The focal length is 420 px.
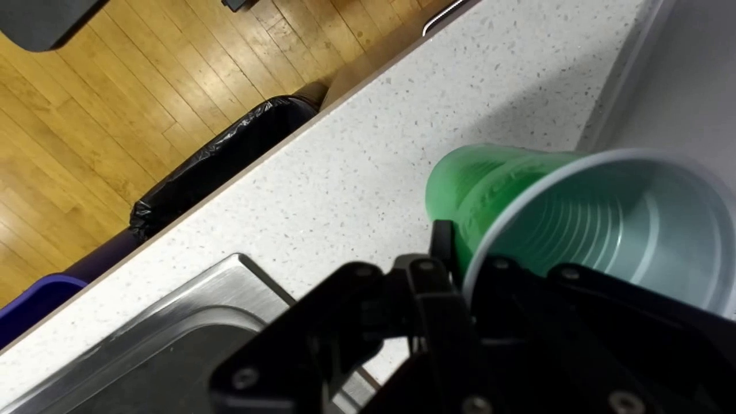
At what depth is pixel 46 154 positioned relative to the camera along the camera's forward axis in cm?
122.9

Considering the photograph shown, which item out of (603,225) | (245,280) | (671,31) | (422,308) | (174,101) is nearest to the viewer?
(422,308)

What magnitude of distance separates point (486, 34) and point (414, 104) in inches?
2.47

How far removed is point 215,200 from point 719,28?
1.177 feet

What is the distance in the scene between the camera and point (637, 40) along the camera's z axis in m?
0.28

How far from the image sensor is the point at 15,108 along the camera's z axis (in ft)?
3.85

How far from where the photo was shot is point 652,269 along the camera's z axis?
6.41 inches

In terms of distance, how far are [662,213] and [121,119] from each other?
1331 millimetres

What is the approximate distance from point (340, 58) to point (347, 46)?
0.119 feet

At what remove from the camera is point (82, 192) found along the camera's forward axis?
50.41 inches

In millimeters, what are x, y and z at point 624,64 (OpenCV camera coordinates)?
(170, -96, 282)

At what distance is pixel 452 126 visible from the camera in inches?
11.64

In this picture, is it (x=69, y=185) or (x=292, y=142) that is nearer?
(x=292, y=142)

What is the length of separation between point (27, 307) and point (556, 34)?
1019 mm

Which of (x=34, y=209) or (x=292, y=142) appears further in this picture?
(x=34, y=209)

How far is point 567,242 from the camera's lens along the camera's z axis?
0.20m

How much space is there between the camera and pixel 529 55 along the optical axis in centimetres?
27.8

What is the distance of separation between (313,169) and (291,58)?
898mm

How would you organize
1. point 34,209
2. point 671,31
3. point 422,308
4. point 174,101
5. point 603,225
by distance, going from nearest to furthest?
point 422,308, point 603,225, point 671,31, point 174,101, point 34,209

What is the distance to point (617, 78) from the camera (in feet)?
0.94

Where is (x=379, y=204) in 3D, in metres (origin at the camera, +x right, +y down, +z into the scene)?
(0.007, -0.002, 0.319)

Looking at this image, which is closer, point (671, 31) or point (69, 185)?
point (671, 31)

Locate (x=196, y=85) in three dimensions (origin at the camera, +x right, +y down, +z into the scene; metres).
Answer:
(-0.470, -0.328, 1.140)
